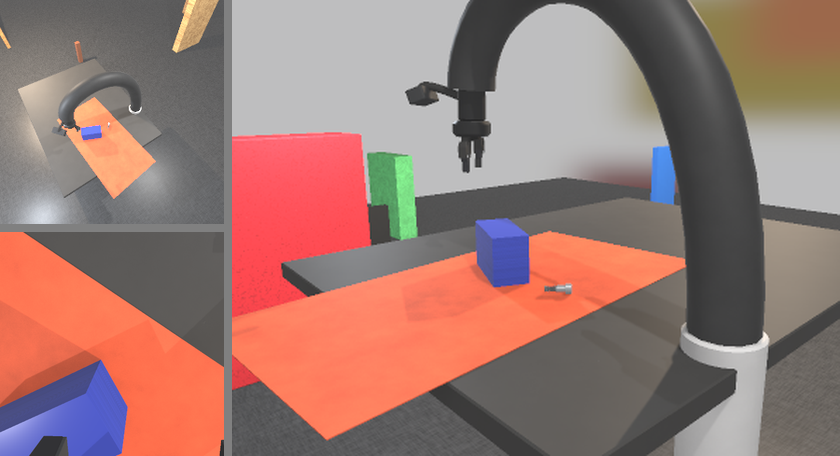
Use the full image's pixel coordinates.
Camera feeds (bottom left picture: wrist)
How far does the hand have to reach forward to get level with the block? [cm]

The block: 8cm.

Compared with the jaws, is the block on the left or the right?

Left.

